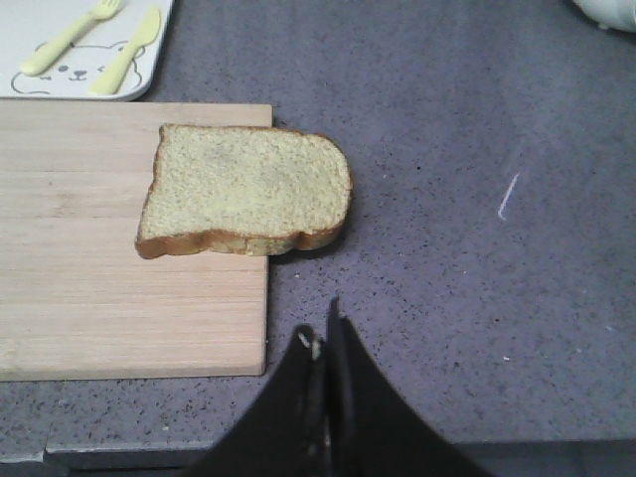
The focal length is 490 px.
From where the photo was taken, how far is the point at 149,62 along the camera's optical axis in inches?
18.86

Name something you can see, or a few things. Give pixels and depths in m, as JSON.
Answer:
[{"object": "plain bread", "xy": [245, 189], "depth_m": 0.341}]

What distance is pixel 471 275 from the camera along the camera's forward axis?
0.346 meters

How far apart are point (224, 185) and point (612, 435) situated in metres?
0.283

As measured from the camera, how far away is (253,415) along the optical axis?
0.256ft

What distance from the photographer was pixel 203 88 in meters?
0.465

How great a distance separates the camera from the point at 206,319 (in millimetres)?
297

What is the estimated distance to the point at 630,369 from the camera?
30.6cm

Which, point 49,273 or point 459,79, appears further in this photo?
point 459,79

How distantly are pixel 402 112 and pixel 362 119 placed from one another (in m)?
0.041

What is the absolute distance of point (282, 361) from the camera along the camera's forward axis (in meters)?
0.097

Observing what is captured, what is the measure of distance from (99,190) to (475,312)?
278 millimetres

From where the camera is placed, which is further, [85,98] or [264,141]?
[85,98]

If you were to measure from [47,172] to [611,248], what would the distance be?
1.386 feet

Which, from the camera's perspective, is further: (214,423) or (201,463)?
(214,423)

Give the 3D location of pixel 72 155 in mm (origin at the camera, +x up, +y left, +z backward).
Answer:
(55, 186, -378)

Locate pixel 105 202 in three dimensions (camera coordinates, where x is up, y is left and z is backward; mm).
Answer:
(18, 149, -351)

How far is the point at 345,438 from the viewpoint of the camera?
7.5cm
